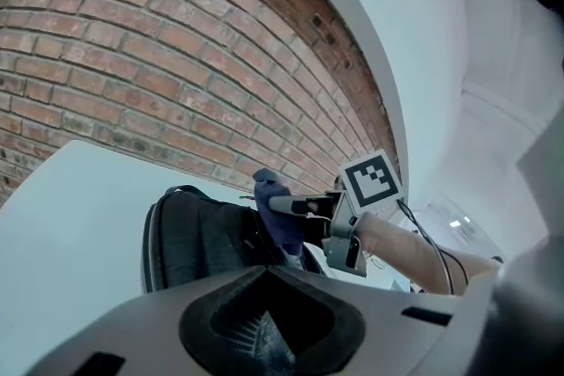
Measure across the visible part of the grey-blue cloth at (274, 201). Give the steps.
Physical size ≈ 17.2 cm
Edge pixels: (261, 169), (296, 256)
Size in pixels = √((296 - 261)² + (256 - 169)²) = 94 px
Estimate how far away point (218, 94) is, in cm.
35.5
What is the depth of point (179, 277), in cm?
9.9
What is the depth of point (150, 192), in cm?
31.6
